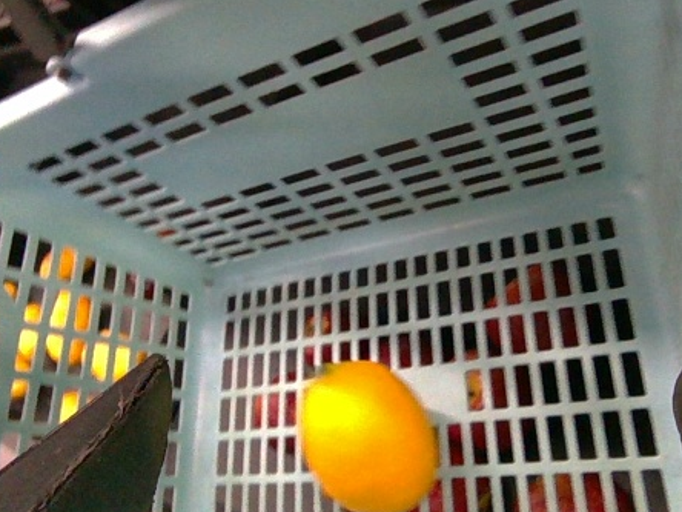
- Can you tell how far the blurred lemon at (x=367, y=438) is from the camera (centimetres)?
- 31.6 cm.
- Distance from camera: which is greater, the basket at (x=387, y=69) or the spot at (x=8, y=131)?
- The spot at (x=8, y=131).
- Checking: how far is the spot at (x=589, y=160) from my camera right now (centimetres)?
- 31.5 cm.
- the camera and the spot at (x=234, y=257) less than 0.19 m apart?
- No.
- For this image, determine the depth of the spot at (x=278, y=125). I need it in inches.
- 11.9 in.
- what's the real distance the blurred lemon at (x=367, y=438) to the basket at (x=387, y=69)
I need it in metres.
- 0.183 m.
